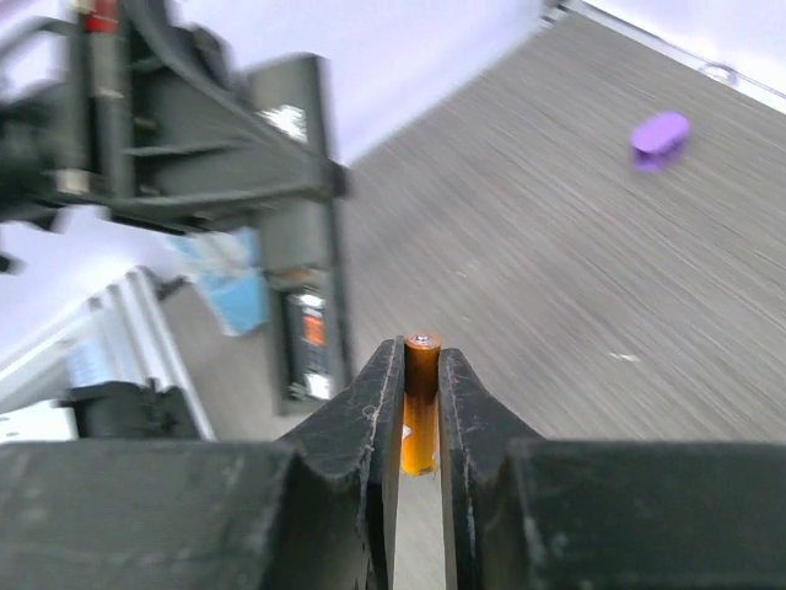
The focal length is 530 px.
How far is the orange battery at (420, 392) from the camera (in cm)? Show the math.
True span ≈ 4.0 cm
Edges: (419, 475), (422, 335)
Span in pixels = sqrt((422 - 419)^2 + (475 - 335)^2) = 140 px
Depth = focal length * true span / span in pixels = 530 * 4.0 / 140 = 15.1 cm
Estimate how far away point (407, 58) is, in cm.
74.8
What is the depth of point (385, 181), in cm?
68.5
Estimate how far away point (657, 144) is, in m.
0.56
